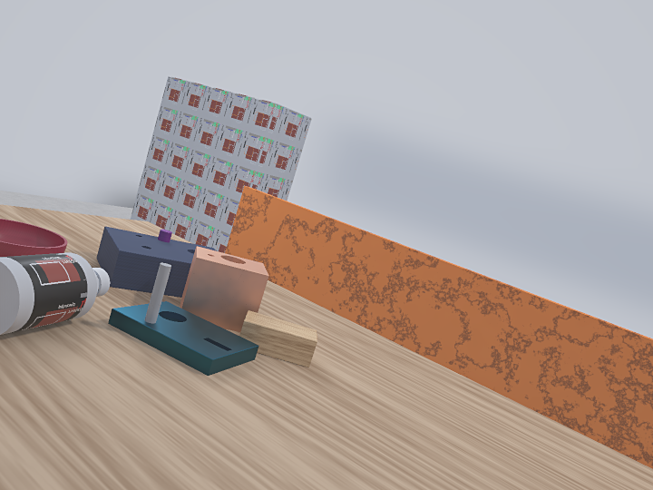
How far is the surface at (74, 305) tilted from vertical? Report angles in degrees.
9 degrees
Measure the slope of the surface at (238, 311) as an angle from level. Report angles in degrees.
90 degrees
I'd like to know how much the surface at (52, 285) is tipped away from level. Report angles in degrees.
59 degrees
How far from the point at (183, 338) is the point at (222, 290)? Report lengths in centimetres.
11.3 centimeters
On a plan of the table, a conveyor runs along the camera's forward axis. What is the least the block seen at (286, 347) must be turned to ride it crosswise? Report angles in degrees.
2 degrees
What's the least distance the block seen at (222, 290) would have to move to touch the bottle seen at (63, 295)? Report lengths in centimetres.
9.1 centimeters
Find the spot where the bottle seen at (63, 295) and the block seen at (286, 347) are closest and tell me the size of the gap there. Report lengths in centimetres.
14.3 centimeters
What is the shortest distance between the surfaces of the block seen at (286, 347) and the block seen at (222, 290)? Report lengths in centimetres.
1.0 centimeters
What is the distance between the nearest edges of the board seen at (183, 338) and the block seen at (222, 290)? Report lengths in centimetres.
1.0 centimeters
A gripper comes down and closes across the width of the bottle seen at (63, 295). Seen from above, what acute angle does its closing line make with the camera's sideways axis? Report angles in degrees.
17 degrees
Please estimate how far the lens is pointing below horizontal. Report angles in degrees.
8 degrees
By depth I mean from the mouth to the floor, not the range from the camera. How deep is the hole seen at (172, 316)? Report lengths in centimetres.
0.6 centimeters
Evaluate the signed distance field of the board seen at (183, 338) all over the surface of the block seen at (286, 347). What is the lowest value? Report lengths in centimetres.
0.8 centimeters
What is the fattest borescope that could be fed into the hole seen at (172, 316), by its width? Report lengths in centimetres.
3.0 centimeters
